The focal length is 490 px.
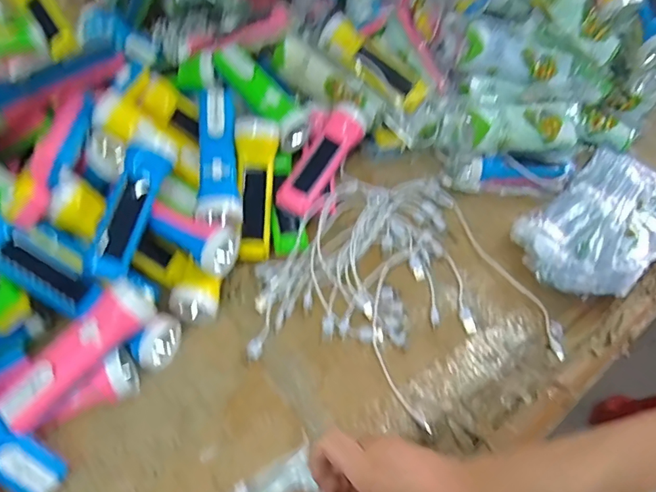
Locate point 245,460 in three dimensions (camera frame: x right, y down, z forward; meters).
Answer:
(-0.086, 0.223, 0.511)

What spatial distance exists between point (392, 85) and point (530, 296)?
323mm

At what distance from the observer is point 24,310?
500 mm

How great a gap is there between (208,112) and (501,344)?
1.473 feet

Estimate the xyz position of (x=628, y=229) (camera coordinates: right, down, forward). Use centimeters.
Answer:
(38.9, -2.2, 63.5)

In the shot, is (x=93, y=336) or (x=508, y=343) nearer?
(x=93, y=336)

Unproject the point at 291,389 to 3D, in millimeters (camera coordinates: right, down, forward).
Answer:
(-41, 161, 548)

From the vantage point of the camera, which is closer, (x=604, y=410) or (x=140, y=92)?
(x=140, y=92)

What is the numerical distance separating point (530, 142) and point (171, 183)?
471 mm

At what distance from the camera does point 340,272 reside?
60.5 cm

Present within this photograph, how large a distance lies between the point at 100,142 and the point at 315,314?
1.044 ft

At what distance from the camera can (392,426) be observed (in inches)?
21.07

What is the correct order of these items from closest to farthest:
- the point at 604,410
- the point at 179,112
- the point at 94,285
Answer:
1. the point at 94,285
2. the point at 179,112
3. the point at 604,410

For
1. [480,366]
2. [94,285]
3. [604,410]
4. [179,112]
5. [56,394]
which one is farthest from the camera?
[604,410]

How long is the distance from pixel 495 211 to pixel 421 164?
12.1 centimetres

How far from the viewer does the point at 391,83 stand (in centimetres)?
64.4

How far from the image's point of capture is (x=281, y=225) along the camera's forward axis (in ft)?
2.015

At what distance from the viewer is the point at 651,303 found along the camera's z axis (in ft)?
2.019

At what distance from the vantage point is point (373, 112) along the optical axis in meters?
0.643

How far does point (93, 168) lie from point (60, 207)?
0.060 m

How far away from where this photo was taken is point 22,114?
57.8 cm

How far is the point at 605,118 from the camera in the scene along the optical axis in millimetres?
730

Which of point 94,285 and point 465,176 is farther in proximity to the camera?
point 465,176
